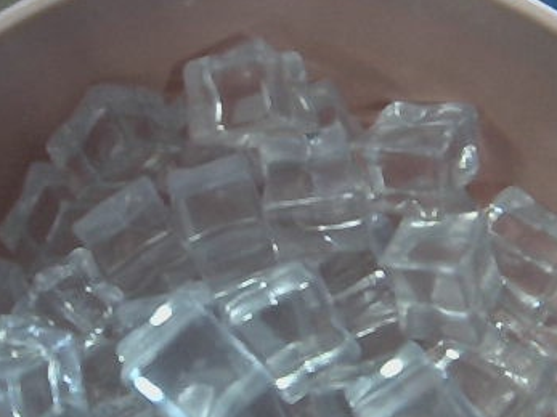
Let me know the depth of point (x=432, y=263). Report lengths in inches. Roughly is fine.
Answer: 7 in.
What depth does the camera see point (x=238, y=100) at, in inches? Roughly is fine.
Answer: 7 in.
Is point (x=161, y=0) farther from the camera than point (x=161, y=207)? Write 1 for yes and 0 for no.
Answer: 0
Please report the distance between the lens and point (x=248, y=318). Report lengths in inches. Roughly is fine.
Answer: 7 in.
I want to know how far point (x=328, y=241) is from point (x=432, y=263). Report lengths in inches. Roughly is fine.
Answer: 1 in.
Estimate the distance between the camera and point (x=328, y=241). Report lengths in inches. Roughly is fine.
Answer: 7 in.
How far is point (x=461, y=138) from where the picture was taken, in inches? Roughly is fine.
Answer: 7 in.
